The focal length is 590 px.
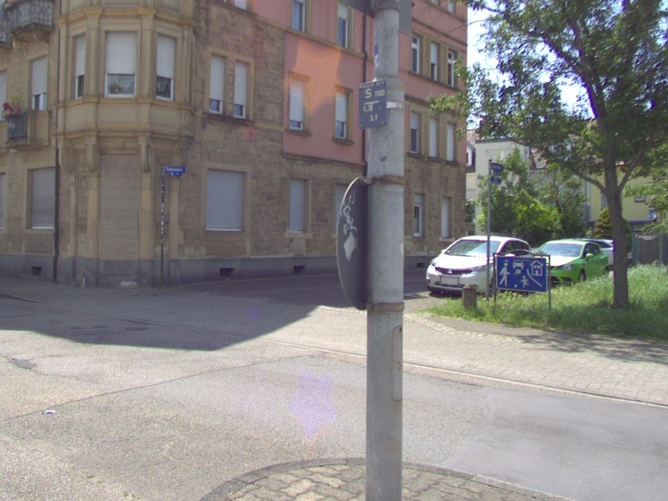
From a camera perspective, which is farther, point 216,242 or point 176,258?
point 216,242

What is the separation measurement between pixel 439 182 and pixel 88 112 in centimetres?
1648

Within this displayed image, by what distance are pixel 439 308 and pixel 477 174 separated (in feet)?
96.8

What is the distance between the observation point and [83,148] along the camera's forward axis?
1530cm

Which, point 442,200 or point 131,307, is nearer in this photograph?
point 131,307

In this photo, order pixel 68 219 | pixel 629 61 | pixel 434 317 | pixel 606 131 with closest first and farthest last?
pixel 434 317, pixel 629 61, pixel 606 131, pixel 68 219

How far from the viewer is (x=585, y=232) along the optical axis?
33455mm

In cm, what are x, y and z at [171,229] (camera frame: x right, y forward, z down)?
(-449, 1594, -55)

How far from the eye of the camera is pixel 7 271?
57.5 ft

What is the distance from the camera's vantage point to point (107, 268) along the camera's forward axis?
15192mm

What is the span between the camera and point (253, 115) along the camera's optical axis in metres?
18.2

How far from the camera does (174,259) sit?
628 inches

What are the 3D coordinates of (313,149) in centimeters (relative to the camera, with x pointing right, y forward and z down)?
(-73, 2063, -345)

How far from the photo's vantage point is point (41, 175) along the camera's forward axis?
17.0m

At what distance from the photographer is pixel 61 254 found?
52.5ft

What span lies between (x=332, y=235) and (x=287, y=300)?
8.31 m

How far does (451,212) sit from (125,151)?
16.8m

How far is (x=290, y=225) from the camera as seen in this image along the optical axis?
1986 cm

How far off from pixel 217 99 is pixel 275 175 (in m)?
3.09

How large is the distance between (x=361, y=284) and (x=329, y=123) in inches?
263

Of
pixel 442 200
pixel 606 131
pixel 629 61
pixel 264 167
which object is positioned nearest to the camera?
pixel 629 61

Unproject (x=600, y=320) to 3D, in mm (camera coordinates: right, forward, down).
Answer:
(4327, 10580, 1104)
